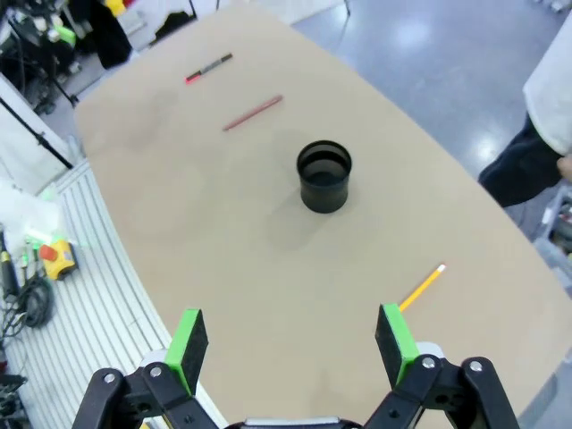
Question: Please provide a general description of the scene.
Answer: A robot gripper with green pads is positioned above a tan tabletop that holds a dark cylindrical container and several slender, pen-like items. A person is partly visible at the right edge, and assorted equipment and cables lie on a slatted surface at the left. A smooth grey floor is visible beyond the table.

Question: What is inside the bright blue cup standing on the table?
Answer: The cup on the table is black rather than bright blue, and it appears to be empty.

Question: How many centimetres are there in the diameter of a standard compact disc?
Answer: 12 centimetres

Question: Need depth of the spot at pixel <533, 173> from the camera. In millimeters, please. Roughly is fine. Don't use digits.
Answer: eight hundred eleven millimetres

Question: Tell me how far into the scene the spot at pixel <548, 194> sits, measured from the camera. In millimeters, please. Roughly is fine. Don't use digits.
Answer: one thousand four hundred thirty-four millimetres

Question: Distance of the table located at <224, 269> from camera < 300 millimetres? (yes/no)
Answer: no

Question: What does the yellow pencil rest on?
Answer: The yellow pencil rests on the tan tabletop.

